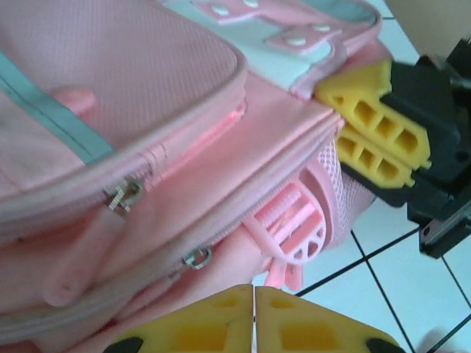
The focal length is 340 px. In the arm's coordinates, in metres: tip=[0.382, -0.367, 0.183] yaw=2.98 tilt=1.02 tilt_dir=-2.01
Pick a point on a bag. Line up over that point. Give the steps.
Bag: at (158, 168)
Going straight down, the gripper lands at: (227, 311)
Offset right in the picture ≈ -0.029 m
Offset up in the picture ≈ 0.044 m
Picture right, in the arm's axes = (cos(yaw), sin(yaw)) = (cos(2.98), sin(2.98)) = (-0.987, 0.161)
Picture up, in the arm's axes = (-sin(yaw), cos(yaw)) = (-0.161, -0.987)
Move = offset right × picture right + offset up × picture up = -0.029 × (-0.987, 0.161) + 0.044 × (-0.161, -0.987) = (0.022, -0.048) m
Target = tip + move = (0.382, -0.367) + (0.022, -0.048) = (0.404, -0.415) m
Length of the move = √(0.022² + (-0.048)²) = 0.053 m
Lined up before the move (within 0.02 m)? 0.053 ≥ 0.02, so no
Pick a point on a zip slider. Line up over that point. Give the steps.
Zip slider: at (71, 277)
Going straight down, the gripper lands at: (227, 311)
Offset right in the picture ≈ -0.049 m
Offset up in the picture ≈ 0.007 m
Picture right, in the arm's axes = (cos(yaw), sin(yaw)) = (cos(2.98), sin(2.98)) = (-0.987, 0.161)
Picture up, in the arm's axes = (-sin(yaw), cos(yaw)) = (-0.161, -0.987)
Move = offset right × picture right + offset up × picture up = -0.049 × (-0.987, 0.161) + 0.007 × (-0.161, -0.987) = (0.047, -0.015) m
Target = tip + move = (0.382, -0.367) + (0.047, -0.015) = (0.429, -0.382) m
Length of the move = √(0.047² + (-0.015)²) = 0.049 m
Lined up before the move (within 0.02 m)? 0.049 ≥ 0.02, so no
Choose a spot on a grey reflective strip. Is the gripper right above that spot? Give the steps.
Grey reflective strip: at (48, 112)
Going straight down, the gripper lands at: (227, 311)
Offset right in the picture ≈ -0.067 m
Offset up in the picture ≈ 0.056 m
Picture right, in the arm's axes = (cos(yaw), sin(yaw)) = (cos(2.98), sin(2.98)) = (-0.987, 0.161)
Picture up, in the arm's axes = (-sin(yaw), cos(yaw)) = (-0.161, -0.987)
Move = offset right × picture right + offset up × picture up = -0.067 × (-0.987, 0.161) + 0.056 × (-0.161, -0.987) = (0.057, -0.066) m
Target = tip + move = (0.382, -0.367) + (0.057, -0.066) = (0.439, -0.433) m
Length of the move = √(0.057² + (-0.066)²) = 0.087 m
Lined up (within 0.02 m)? 0.087 ≥ 0.02, so no
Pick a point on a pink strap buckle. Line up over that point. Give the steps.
Pink strap buckle: at (288, 228)
Going straight down, the gripper lands at: (227, 311)
Offset right in the picture ≈ 0.031 m
Offset up in the picture ≈ 0.038 m
Picture right, in the arm's axes = (cos(yaw), sin(yaw)) = (cos(2.98), sin(2.98)) = (-0.987, 0.161)
Picture up, in the arm's axes = (-sin(yaw), cos(yaw)) = (-0.161, -0.987)
Move = offset right × picture right + offset up × picture up = 0.031 × (-0.987, 0.161) + 0.038 × (-0.161, -0.987) = (-0.037, -0.033) m
Target = tip + move = (0.382, -0.367) + (-0.037, -0.033) = (0.345, -0.400) m
Length of the move = √((-0.037)² + (-0.033)²) = 0.050 m
Lined up before the move (within 0.02 m)? 0.050 ≥ 0.02, so no
